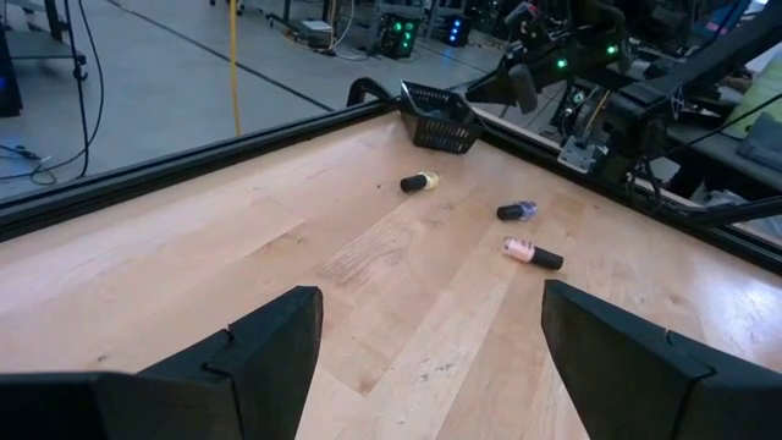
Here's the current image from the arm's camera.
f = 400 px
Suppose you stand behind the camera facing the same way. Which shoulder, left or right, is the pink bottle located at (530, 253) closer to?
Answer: right
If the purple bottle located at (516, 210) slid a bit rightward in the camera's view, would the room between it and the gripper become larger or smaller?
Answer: larger
